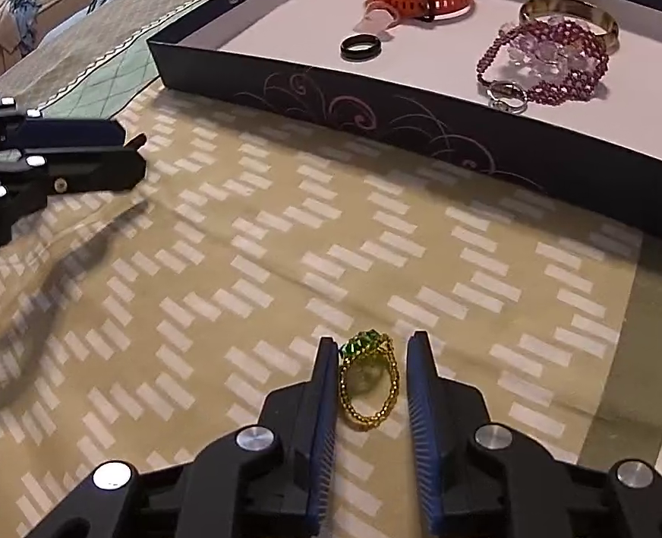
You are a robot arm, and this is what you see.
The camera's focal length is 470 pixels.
Could you estimate how far the green stone near (365, 380) is from the camera?
1: 13 centimeters 2: 8 centimeters
-> 1: 13 centimeters
How far is point (614, 322) from me, looking through this camera?
1: 8 centimeters 2: 12 centimeters
-> 2: 12 centimeters
Depth to point (461, 440), please.
1: 8 centimeters 2: 6 centimeters
-> 1: 8 centimeters
Give me the depth of point (342, 194).
1: 17 centimeters 2: 65 centimeters 3: 34 centimeters
-> 1: 17 centimeters
Calculate the distance from the green stone near (365, 380) to point (342, 194).
1: 7 centimeters 2: 30 centimeters 3: 15 centimeters
-> 1: 7 centimeters
